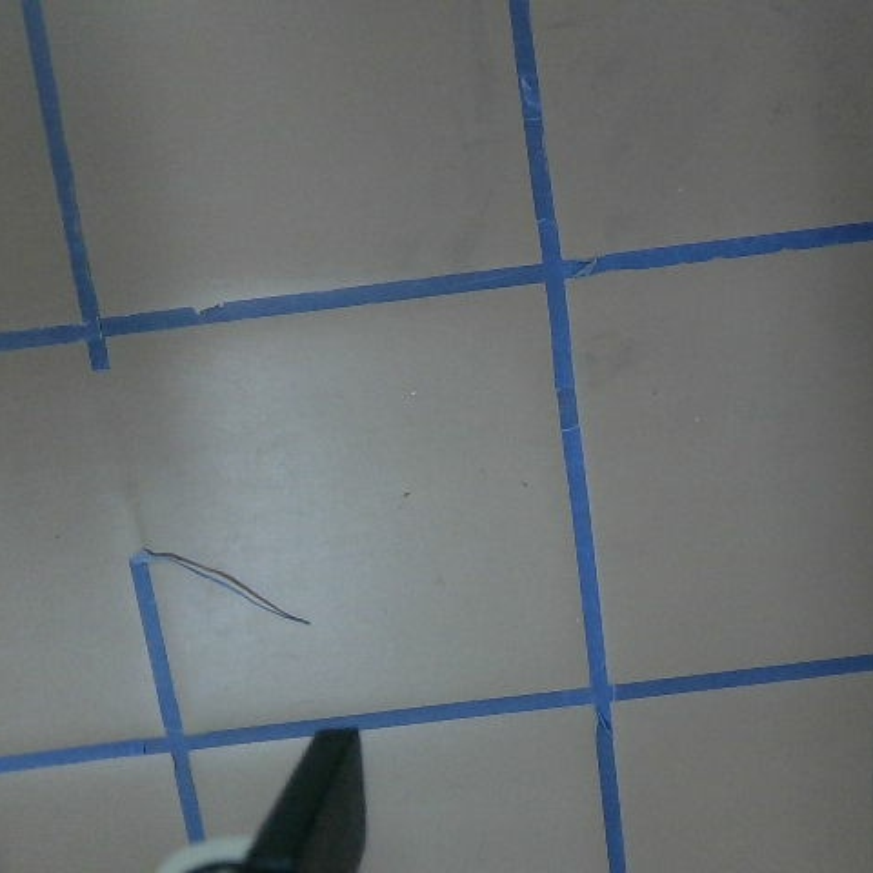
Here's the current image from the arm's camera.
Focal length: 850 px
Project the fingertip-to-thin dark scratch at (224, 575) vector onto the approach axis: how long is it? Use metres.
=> 0.305
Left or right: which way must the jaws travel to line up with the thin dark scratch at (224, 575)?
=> left
